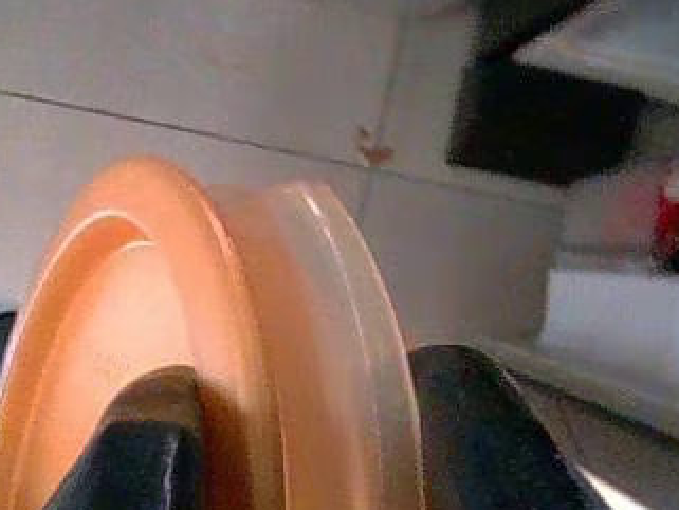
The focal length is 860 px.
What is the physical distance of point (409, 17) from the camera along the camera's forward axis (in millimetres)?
669

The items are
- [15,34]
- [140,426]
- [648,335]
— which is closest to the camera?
[140,426]

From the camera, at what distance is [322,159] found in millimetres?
682

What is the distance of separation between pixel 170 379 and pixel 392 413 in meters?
0.025

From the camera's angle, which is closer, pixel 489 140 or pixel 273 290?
pixel 273 290

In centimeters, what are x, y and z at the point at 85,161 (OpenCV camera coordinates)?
(-19.3, -7.1, 63.7)

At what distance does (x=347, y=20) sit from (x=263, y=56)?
70 mm

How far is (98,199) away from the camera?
5.38 inches

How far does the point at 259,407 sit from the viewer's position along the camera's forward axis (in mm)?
82

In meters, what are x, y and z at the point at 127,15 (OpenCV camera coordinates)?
(-0.158, -0.178, 0.636)

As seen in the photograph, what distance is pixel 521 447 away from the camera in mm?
74

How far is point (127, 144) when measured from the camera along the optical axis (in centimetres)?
64.1

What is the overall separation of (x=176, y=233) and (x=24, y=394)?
0.332 ft

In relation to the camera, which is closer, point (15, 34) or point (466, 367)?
point (466, 367)

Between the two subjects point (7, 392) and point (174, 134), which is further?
point (174, 134)

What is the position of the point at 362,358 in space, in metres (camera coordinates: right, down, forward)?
(0.002, 0.010, 0.087)

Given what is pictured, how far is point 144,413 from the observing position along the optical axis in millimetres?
79

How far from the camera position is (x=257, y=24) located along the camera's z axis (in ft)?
2.160

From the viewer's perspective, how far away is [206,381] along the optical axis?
8.9 centimetres

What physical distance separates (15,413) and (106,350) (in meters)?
0.043

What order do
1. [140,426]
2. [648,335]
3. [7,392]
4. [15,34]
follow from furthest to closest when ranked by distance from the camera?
[15,34] → [648,335] → [7,392] → [140,426]

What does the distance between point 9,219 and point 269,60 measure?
0.770 ft
